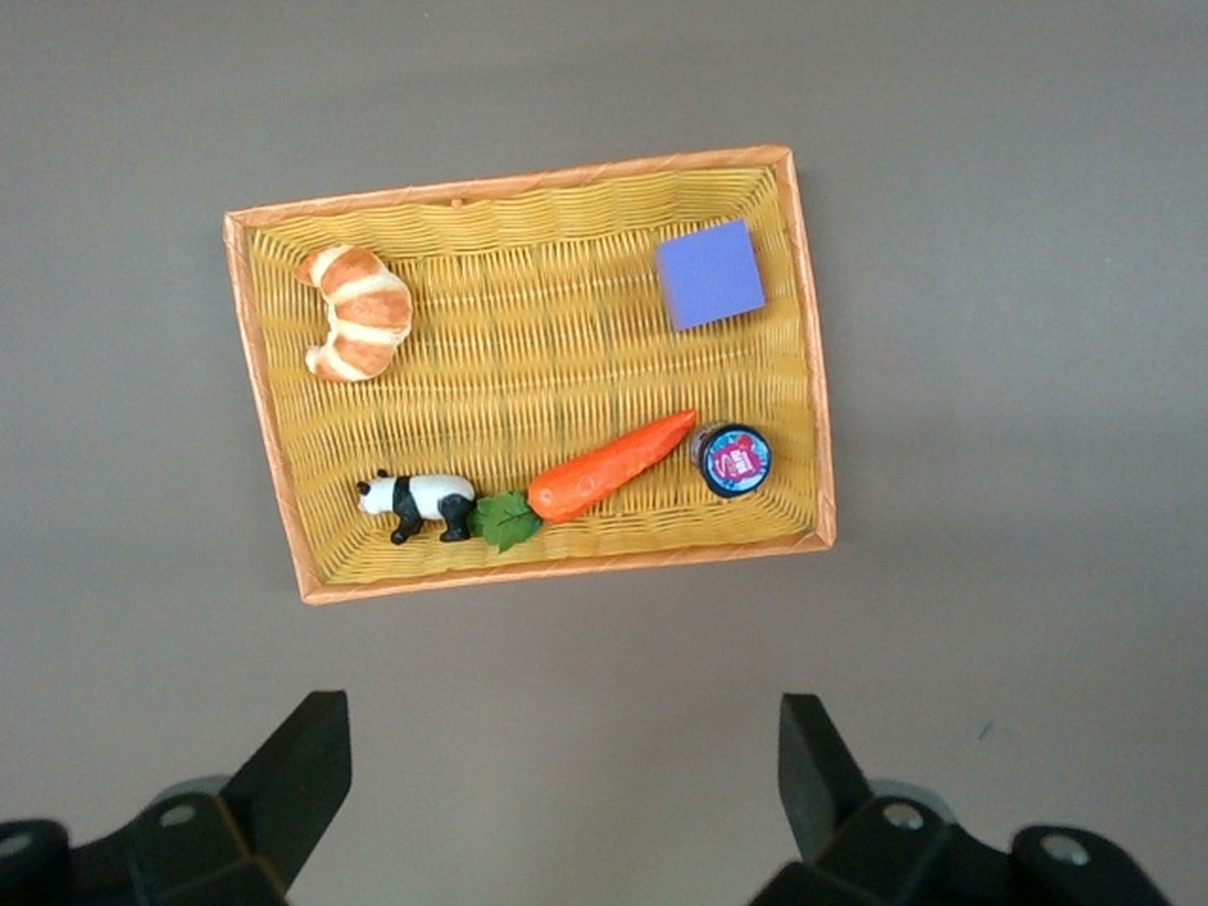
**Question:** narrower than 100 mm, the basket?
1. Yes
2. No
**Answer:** 2

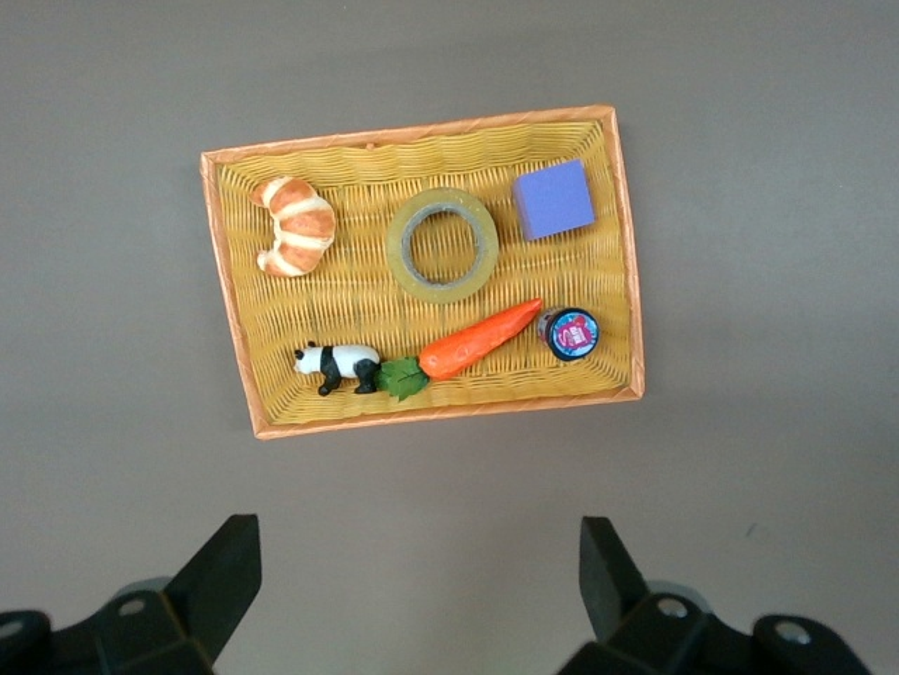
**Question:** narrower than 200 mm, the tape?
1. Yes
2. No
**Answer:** 1

